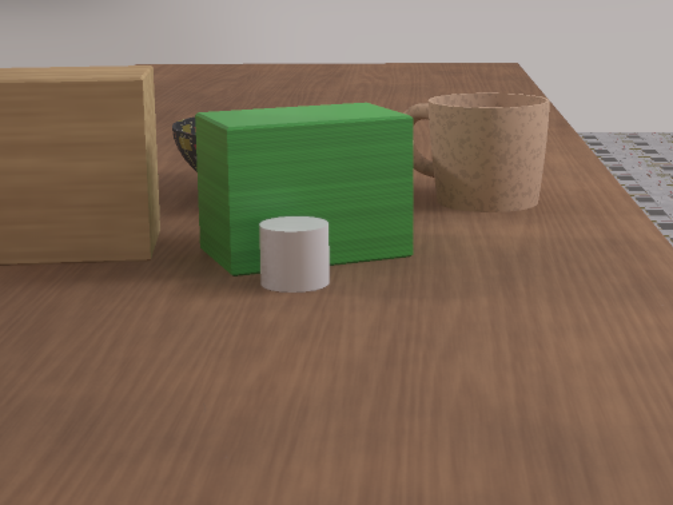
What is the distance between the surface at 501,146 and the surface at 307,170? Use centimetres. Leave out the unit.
16.0
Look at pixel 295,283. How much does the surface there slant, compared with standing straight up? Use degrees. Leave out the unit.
0
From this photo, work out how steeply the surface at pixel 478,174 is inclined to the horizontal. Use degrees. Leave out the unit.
84
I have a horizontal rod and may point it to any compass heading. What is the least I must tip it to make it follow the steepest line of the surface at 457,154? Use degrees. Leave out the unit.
85
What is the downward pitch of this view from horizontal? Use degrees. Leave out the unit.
14
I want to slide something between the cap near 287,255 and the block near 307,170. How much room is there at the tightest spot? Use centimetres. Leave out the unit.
0.6
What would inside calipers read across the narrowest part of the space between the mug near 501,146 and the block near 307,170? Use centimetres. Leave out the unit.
7.2
